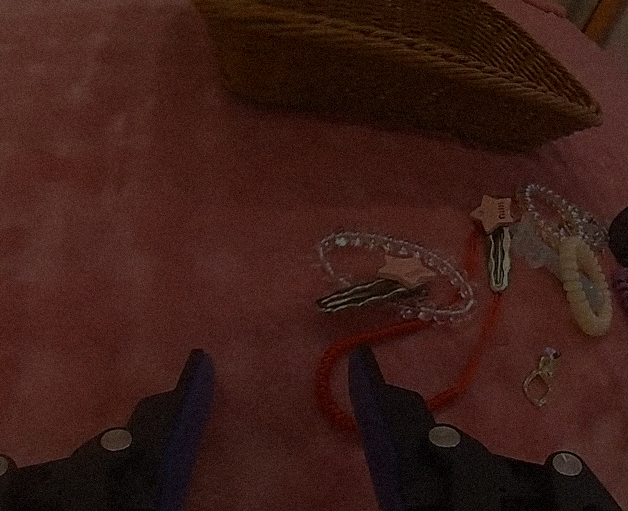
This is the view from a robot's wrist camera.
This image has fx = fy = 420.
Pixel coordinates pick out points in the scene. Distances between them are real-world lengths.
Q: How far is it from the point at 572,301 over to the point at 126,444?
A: Roughly 20.3cm.
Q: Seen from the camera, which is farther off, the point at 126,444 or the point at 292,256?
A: It would be the point at 292,256.
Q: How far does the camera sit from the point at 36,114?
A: It's about 16.6cm away.
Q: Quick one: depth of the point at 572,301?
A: Depth: 18.4cm.
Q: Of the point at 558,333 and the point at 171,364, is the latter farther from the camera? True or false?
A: false
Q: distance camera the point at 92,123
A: I'd estimate 17.3cm.
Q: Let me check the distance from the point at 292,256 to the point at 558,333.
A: Roughly 13.7cm.
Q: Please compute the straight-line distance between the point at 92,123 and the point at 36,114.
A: The distance is about 3.2cm.
